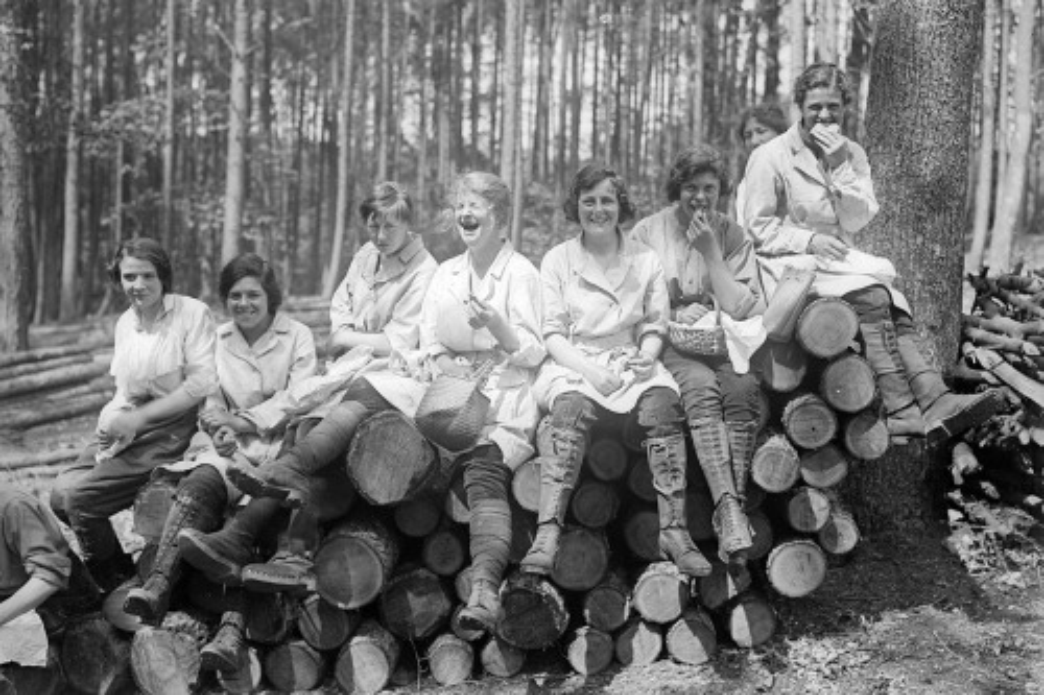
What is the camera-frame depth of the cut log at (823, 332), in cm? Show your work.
Edges: (795, 328), (858, 328)
Real size across the line of sight ~ 29.7 cm
Size in the image = 858 - 795 = 63 px
Focal length ~ 950 px
Depth = focal length * real size / size in the image = 950 * 29.7 / 63 = 447.9 cm
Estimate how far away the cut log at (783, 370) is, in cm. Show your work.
Edges: (751, 364), (808, 364)
Real size across the line of sight ~ 27.3 cm
Size in the image = 808 - 751 = 57 px
Depth = focal length * real size / size in the image = 950 * 27.3 / 57 = 455.0 cm
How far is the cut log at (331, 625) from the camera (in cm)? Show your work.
Edges: (296, 610), (350, 636)
Real size across the line of sight ~ 28.3 cm
Size in the image = sqrt((350 - 296)**2 + (636 - 610)**2) = 60 px
Depth = focal length * real size / size in the image = 950 * 28.3 / 60 = 448.1 cm
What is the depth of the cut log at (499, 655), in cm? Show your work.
Edges: (481, 650), (521, 671)
Real size across the line of sight ~ 21.3 cm
Size in the image = sqrt((521 - 481)**2 + (671 - 650)**2) = 45 px
Depth = focal length * real size / size in the image = 950 * 21.3 / 45 = 449.7 cm
